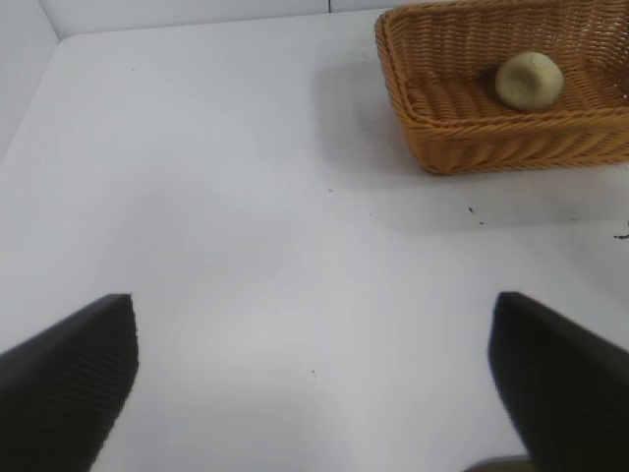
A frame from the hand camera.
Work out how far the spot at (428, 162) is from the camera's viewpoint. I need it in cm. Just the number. 43.4
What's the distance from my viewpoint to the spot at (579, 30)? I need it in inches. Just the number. 20.2
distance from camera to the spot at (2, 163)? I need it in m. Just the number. 0.484
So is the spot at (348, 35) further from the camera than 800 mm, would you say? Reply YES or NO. NO
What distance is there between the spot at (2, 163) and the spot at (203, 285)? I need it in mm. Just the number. 252
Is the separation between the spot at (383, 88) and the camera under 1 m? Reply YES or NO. YES
